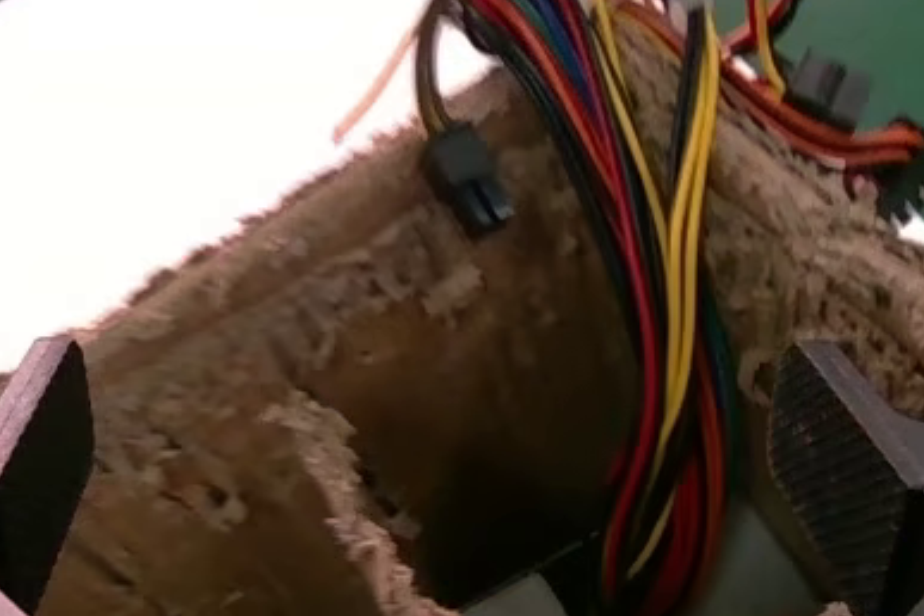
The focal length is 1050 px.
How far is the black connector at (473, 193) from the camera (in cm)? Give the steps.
Actual size ≈ 2.0 cm
Opposite edges: (442, 131), (491, 229)
Apparent size = √((491 - 442)² + (229 - 131)²) = 110 px
Distance from the camera = focal length · actual size / apparent size = 1050 · 2.0 / 110 = 19.1 cm
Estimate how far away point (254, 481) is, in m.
0.23
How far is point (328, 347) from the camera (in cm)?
21.5
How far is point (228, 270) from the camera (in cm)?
20.1
